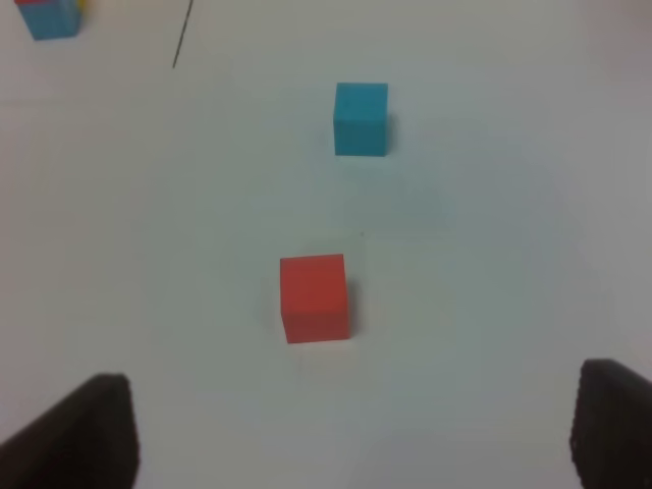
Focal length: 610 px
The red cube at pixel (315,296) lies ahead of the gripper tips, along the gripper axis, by twenty-three centimetres.
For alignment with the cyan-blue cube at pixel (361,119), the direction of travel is right.
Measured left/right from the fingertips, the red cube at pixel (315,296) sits one centimetre to the left.
